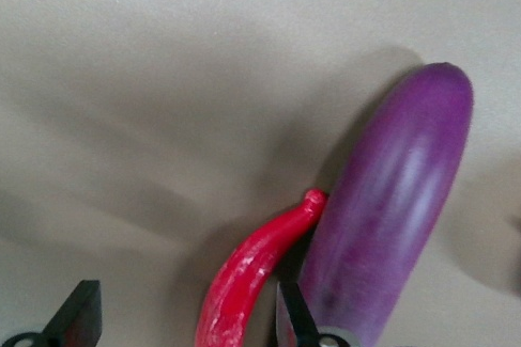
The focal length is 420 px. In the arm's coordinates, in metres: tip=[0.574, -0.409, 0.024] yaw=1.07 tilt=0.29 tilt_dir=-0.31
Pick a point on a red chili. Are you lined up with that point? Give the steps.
Red chili: at (239, 282)
Where the gripper would land: (189, 247)
Error right in the image ≈ 0.022 m
Error up in the image ≈ -0.003 m
Image right, in the arm's axes = (cos(yaw), sin(yaw)) = (cos(1.07), sin(1.07)) = (0.480, 0.877)
Image up, in the arm's axes = (-sin(yaw), cos(yaw)) = (-0.877, 0.480)
Move = error right · image right + error up · image up = 0.022 · (0.480, 0.877) + (-0.003) · (-0.877, 0.480) = (0.013, 0.018) m
Target = tip + move = (0.574, -0.409) + (0.013, 0.018) = (0.587, -0.391) m
Length of the move = √(0.013² + 0.018²) = 0.022 m
Lined up (within 0.02 m)? 0.022 ≥ 0.02, so no
